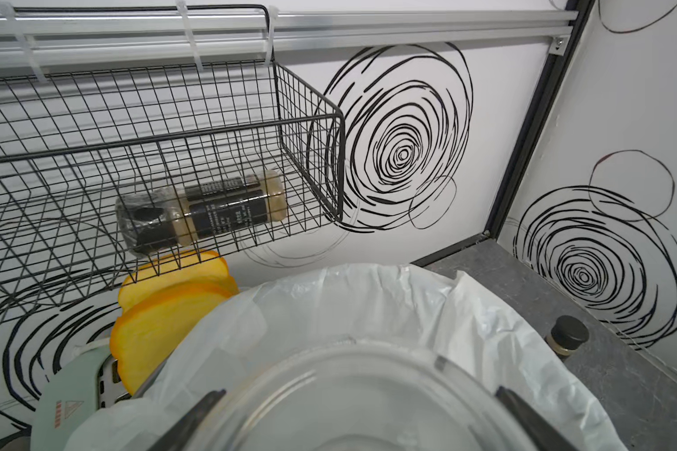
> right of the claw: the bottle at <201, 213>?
No
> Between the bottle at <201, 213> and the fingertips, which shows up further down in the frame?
In the frame, the fingertips appear further down.
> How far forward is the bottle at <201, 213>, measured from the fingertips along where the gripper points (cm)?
12.8 cm more.
